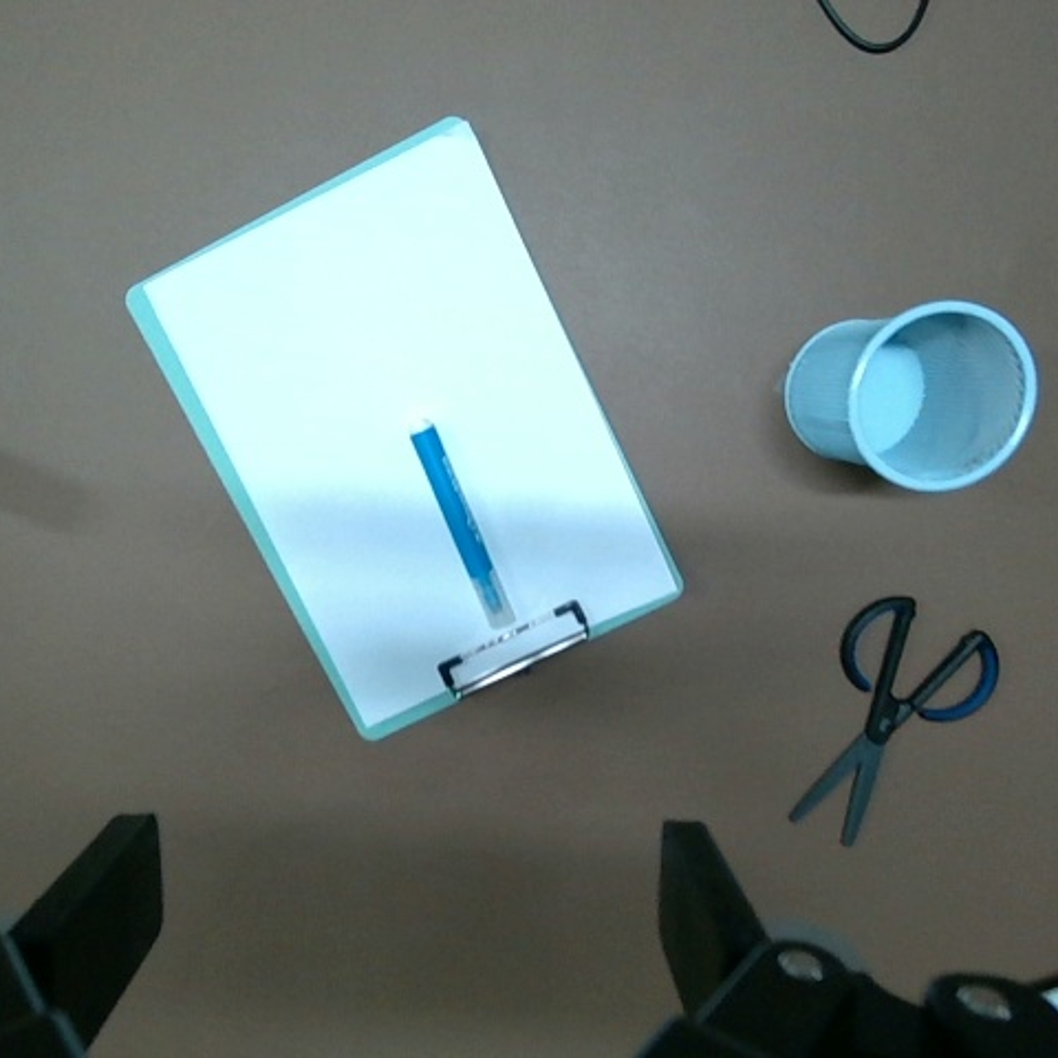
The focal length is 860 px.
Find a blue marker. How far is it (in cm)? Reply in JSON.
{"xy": [472, 549], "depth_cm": 50.7}
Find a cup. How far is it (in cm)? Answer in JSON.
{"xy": [922, 395], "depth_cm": 48.9}
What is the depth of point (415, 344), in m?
0.50
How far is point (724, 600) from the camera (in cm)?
52.1
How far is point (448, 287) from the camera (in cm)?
49.4
